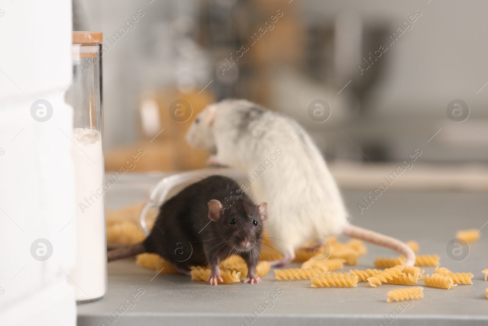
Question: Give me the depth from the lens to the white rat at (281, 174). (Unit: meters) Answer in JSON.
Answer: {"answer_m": 0.839}

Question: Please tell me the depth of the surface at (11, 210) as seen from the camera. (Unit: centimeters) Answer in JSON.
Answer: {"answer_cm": 59.8}

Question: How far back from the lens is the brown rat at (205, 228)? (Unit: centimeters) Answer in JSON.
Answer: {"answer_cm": 77.5}

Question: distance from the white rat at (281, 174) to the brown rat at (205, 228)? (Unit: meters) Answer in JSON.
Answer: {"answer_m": 0.110}

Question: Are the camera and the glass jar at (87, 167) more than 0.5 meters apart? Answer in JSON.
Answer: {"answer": true}

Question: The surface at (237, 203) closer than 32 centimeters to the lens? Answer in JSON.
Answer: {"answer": false}

